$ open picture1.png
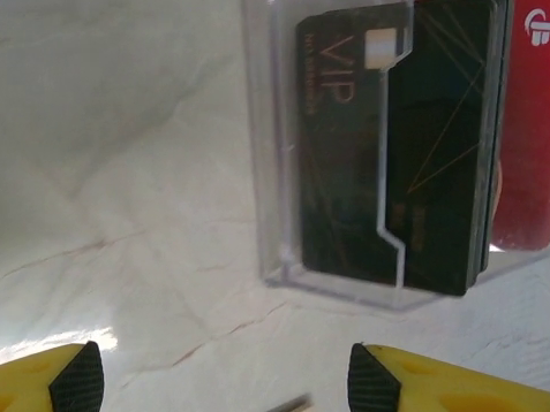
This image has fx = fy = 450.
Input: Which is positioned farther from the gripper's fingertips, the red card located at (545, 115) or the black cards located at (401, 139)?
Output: red card
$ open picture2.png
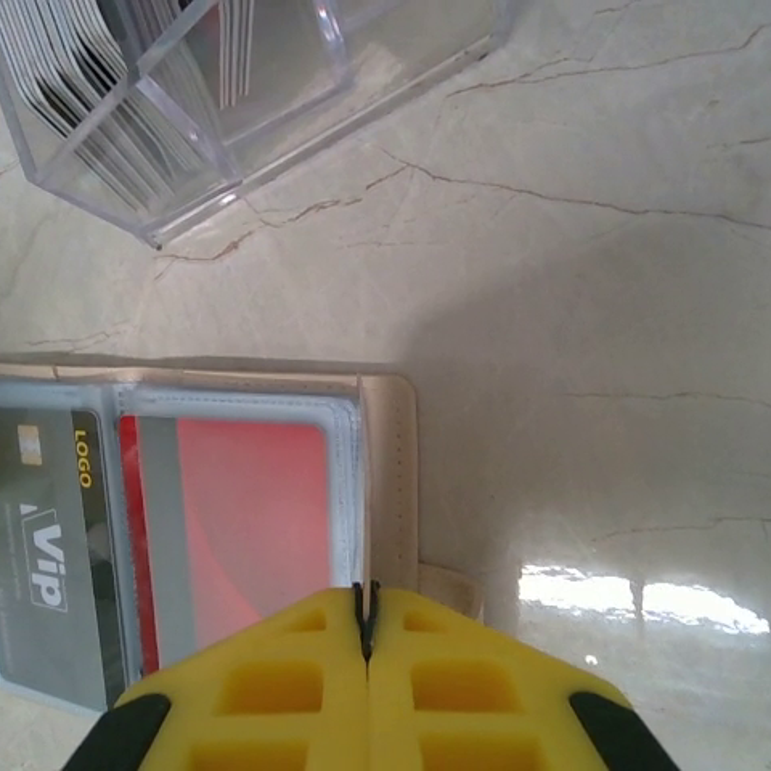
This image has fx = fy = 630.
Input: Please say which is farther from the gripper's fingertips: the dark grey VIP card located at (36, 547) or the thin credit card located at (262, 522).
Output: dark grey VIP card
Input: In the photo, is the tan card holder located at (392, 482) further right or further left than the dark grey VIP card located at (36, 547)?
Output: right
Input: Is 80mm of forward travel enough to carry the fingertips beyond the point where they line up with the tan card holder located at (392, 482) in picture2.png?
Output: yes
